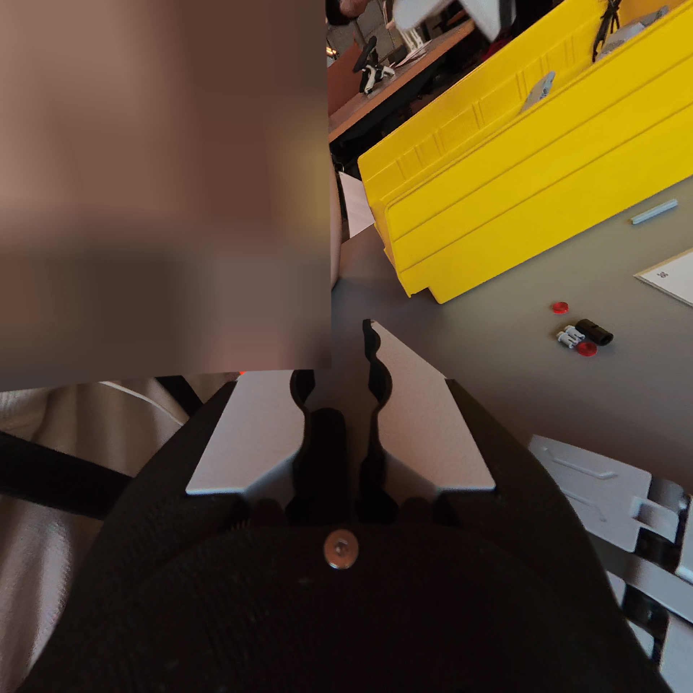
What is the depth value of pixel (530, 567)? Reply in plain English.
Depth: 5.1 cm.
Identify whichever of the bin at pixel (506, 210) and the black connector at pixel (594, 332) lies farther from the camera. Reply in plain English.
The bin is deeper.
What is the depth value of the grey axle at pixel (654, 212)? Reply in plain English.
The grey axle at pixel (654, 212) sits about 18.9 cm away.
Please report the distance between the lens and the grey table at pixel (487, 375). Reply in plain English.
Looks like 18.3 cm.
